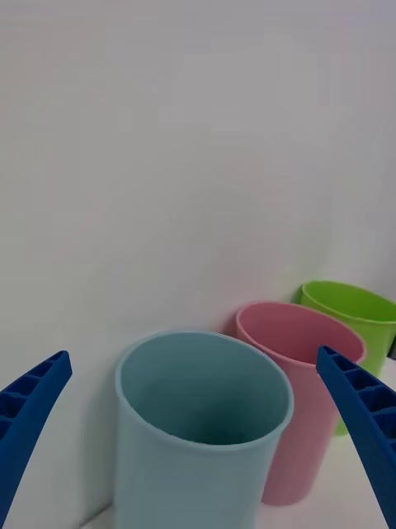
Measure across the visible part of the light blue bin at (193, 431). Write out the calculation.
True size ~ 13.7 cm
Opposite edges: (118, 430), (281, 431)
Size in pixels = sqrt((281 - 118)**2 + (431 - 430)**2) = 163 px
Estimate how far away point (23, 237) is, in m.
0.244
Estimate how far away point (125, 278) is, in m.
0.318
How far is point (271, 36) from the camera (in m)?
0.364
